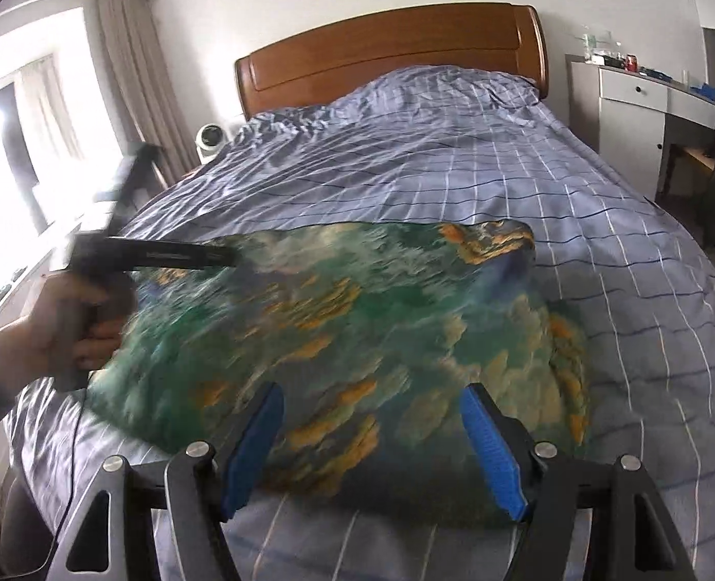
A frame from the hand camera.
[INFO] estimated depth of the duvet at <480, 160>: 57.5 centimeters.
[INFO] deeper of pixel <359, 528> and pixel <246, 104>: Pixel <246, 104>.
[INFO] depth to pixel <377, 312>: 21.7 centimeters.
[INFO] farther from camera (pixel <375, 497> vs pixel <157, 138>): Pixel <157, 138>.
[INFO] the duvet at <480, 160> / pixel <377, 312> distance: 51.3 centimeters.
